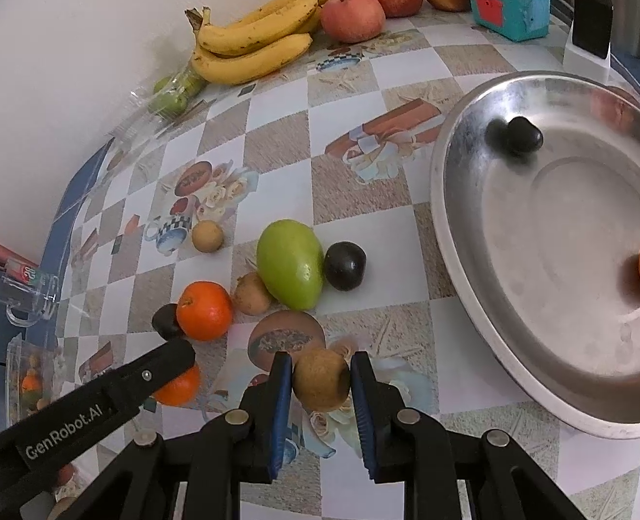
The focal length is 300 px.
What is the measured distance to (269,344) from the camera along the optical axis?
18.1cm

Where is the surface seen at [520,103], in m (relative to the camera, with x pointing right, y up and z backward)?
(0.142, 0.115, -0.157)

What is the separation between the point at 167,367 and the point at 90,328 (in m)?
0.25

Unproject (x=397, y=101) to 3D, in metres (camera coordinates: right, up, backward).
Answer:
(0.064, 0.132, -0.217)

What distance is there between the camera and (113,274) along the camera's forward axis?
11.44 inches

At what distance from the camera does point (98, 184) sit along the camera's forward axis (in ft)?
1.40

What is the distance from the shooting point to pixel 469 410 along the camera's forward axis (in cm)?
12.4

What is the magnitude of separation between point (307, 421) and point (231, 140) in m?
0.26

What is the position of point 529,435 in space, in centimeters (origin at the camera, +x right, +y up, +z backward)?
(10.8, -8.6, -10.5)

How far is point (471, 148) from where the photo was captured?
0.527 feet

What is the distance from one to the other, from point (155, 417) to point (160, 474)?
186 mm

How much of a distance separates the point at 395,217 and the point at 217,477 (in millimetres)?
167

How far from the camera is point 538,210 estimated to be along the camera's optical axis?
0.15m

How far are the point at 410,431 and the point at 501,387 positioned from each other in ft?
0.30

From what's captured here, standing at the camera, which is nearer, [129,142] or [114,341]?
[114,341]

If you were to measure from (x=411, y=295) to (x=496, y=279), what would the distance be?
0.161 ft

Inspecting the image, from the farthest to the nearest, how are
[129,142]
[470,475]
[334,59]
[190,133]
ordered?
[129,142] > [190,133] > [334,59] > [470,475]

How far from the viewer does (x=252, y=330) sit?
0.19 m

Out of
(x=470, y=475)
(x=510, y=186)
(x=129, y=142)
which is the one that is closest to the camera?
(x=470, y=475)

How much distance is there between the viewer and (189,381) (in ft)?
0.48

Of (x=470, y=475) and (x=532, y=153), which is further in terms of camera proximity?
(x=532, y=153)

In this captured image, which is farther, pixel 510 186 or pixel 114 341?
pixel 114 341

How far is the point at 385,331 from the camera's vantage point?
0.16 meters
